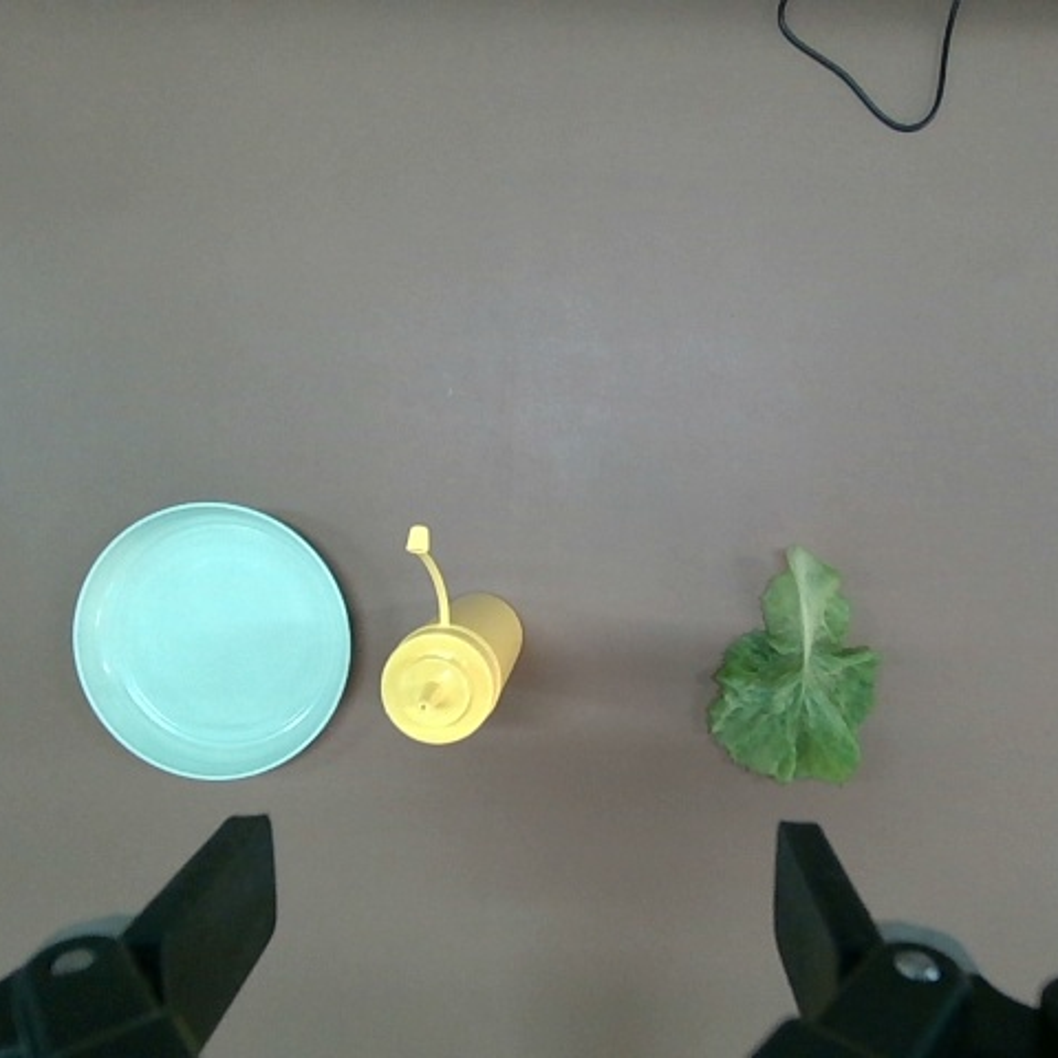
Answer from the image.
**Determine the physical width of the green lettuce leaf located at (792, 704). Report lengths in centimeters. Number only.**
11

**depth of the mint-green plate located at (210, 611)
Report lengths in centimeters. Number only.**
62

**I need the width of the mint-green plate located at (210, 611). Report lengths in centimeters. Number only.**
20

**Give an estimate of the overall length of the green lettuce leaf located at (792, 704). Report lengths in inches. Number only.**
6

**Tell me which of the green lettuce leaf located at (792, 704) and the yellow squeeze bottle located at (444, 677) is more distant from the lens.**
green lettuce leaf

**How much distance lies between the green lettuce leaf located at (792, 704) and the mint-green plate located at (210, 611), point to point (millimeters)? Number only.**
425

